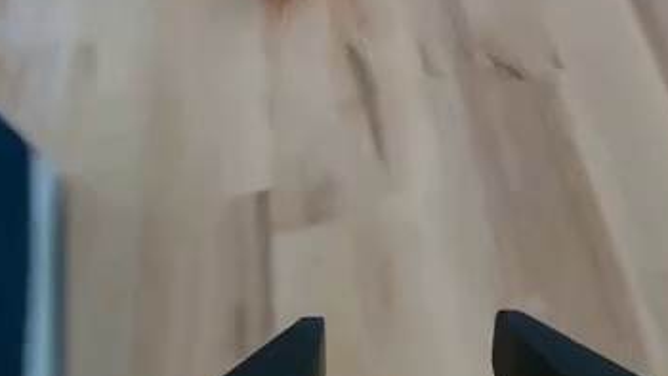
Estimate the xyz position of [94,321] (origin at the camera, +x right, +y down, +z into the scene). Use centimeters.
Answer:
(-14.7, 8.3, 38.2)

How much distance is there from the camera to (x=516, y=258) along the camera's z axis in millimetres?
309

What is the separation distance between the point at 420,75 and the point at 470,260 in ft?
0.431

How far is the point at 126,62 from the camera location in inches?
19.54

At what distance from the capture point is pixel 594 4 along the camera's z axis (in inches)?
14.61

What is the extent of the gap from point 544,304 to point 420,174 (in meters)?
0.103

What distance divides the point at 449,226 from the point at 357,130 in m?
0.091

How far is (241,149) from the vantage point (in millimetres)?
410

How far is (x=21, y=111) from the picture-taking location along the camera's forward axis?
510 millimetres

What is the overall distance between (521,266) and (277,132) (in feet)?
0.596

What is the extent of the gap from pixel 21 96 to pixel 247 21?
202 mm

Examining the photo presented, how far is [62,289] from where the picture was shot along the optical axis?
1.318 ft

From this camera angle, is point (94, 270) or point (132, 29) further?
point (132, 29)

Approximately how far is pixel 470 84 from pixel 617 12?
9.5 centimetres

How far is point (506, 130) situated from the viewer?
1.142 ft

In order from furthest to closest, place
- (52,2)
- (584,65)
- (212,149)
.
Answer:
(52,2)
(212,149)
(584,65)

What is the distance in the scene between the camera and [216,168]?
16.13 inches

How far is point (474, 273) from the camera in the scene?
31.2 cm

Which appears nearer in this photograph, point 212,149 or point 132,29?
point 212,149

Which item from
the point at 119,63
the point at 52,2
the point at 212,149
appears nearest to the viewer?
the point at 212,149

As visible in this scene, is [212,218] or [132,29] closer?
[212,218]

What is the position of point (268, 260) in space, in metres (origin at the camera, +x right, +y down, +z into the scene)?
(-0.038, 0.043, 0.360)

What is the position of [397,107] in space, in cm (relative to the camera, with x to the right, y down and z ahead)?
(4.0, -4.8, 38.3)
